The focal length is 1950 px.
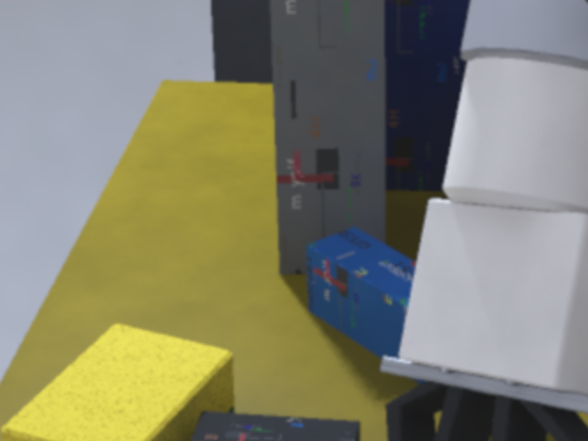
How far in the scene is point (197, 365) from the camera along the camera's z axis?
40.26 inches

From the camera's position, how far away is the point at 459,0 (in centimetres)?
121.7

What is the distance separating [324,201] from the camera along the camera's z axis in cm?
116.5

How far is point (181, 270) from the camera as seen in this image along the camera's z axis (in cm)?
119.7

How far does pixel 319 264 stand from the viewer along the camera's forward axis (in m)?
1.123

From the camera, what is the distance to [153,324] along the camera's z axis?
1.140m

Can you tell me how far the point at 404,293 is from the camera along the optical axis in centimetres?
107.5
